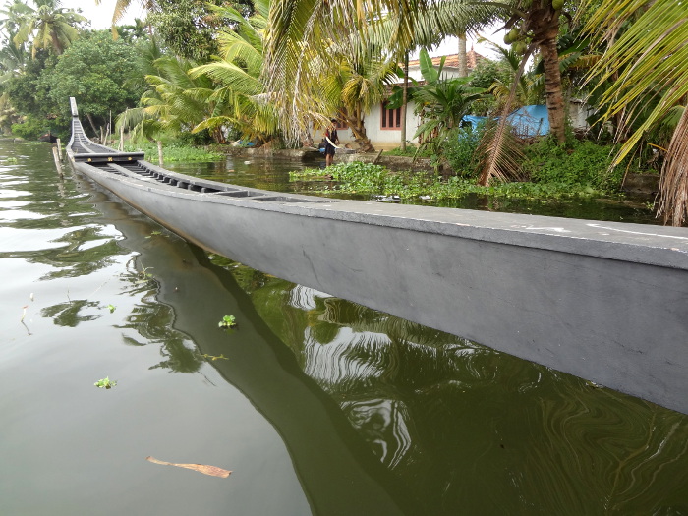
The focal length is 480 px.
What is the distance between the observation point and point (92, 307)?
3371mm

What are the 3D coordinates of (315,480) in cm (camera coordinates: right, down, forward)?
(-11, 81, 176)

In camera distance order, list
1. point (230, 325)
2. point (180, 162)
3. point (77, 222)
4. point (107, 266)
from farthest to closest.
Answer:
point (180, 162), point (77, 222), point (107, 266), point (230, 325)

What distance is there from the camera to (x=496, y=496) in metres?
1.67

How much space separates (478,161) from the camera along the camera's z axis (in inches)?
404

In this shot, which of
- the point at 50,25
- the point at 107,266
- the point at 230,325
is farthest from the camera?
the point at 50,25

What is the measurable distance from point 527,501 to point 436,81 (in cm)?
1189

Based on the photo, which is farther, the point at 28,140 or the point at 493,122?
the point at 28,140

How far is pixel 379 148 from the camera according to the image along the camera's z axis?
1878cm

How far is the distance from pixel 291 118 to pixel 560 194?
561 centimetres

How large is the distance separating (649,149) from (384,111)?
11894 millimetres

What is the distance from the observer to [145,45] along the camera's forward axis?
27.8 meters

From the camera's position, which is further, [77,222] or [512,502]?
[77,222]

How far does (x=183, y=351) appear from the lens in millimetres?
2770

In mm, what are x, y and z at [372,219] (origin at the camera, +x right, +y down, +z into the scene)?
(128, -170, 2129)

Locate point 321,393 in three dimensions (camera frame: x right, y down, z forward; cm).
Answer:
(-11, 66, 235)

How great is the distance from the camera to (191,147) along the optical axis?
24.0m

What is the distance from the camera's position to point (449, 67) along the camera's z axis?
1972 cm

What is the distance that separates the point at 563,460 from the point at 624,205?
261 inches

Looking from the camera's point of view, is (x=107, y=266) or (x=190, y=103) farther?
(x=190, y=103)

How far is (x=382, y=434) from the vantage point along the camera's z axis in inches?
79.4

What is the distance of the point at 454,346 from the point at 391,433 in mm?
964

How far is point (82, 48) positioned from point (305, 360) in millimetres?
32321
